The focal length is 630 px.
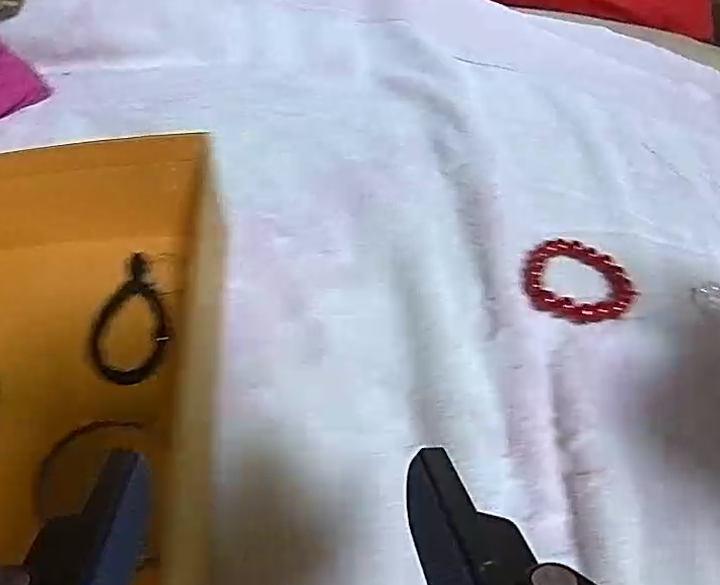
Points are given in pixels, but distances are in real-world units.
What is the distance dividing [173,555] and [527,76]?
17.15 inches

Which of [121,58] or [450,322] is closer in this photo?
[450,322]

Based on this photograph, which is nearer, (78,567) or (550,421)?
(78,567)

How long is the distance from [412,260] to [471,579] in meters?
0.236

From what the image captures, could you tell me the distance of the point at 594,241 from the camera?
326 millimetres

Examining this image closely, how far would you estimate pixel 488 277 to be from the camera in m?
0.301

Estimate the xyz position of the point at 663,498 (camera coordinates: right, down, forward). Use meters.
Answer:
(0.127, 0.082, 0.224)

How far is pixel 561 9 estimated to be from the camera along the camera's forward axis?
68.1 cm

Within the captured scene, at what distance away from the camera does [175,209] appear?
28.5cm

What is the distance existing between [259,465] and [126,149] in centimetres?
14.9

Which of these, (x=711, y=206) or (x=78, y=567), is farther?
(x=711, y=206)

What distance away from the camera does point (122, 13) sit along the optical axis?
49.6cm

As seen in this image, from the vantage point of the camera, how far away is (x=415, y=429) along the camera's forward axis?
0.806 ft

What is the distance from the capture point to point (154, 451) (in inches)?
8.79

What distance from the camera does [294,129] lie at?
15.58 inches

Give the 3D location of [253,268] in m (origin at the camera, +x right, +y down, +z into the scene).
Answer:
(-0.052, -0.012, 0.300)

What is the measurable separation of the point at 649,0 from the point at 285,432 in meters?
0.736

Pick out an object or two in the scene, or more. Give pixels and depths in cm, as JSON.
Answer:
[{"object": "orange box", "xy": [189, 420], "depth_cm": 18.2}]
